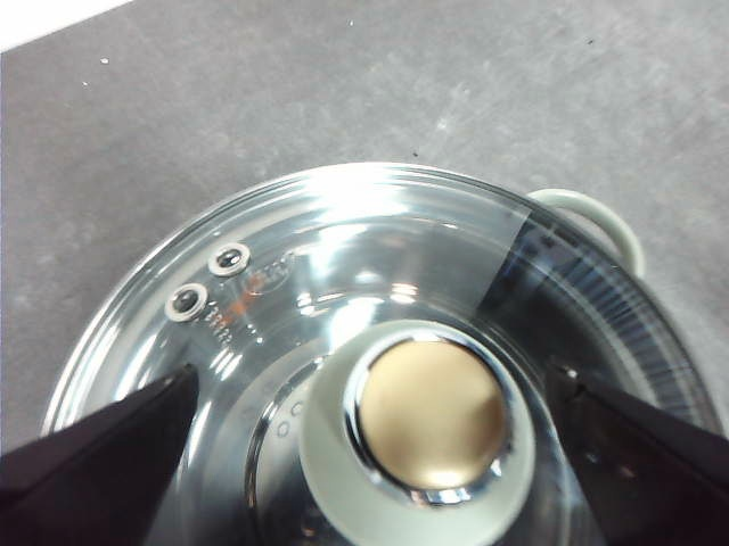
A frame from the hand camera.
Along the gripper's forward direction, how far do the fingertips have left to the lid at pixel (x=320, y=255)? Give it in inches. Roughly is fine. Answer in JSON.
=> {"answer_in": 4}
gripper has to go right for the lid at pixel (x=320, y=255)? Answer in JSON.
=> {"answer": false}
